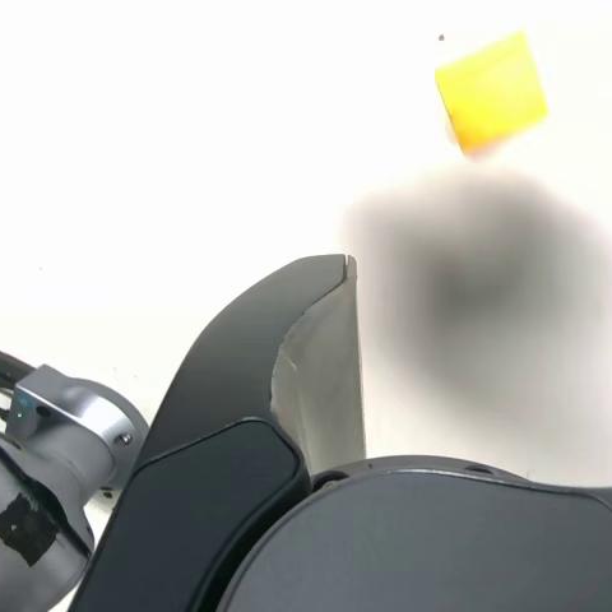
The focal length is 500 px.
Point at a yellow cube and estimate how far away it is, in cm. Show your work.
Pixel: (491, 92)
Edges: (448, 113), (537, 74)
Size in pixels = sqrt((537 - 448)^2 + (113 - 74)^2) = 97 px
True size: about 4.4 cm
Depth = focal length * true size / size in pixels = 500 * 4.4 / 97 = 22.7 cm
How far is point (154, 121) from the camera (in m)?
0.291
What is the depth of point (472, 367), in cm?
32.2
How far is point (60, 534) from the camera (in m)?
0.322
